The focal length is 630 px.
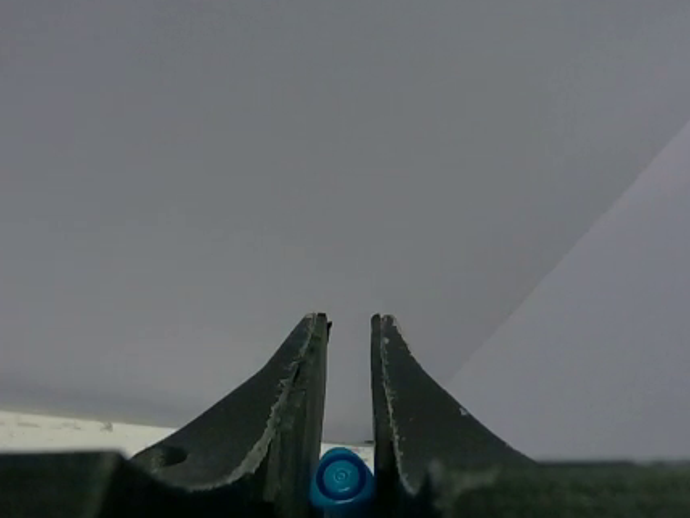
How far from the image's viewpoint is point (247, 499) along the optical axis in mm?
51

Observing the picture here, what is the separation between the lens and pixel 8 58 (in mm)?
478

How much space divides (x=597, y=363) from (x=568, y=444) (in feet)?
0.386

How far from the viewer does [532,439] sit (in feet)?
2.947

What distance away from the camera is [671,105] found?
80.2cm

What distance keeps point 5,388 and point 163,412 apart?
0.608ft

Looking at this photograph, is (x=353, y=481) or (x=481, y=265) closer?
(x=353, y=481)

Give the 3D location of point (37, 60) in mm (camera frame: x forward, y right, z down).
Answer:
(486, -233, -151)

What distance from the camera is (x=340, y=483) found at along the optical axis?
0.381ft

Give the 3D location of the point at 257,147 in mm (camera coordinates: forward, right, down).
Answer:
(607, -84, -107)

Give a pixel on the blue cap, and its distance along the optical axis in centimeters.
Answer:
(340, 509), 11.4 centimeters

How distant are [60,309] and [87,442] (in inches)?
6.43

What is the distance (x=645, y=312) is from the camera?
2.717 feet

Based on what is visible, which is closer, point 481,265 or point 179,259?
point 179,259

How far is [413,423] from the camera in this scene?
0.086 metres

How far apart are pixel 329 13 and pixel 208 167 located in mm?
181

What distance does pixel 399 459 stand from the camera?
0.074m

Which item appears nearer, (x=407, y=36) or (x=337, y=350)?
(x=407, y=36)
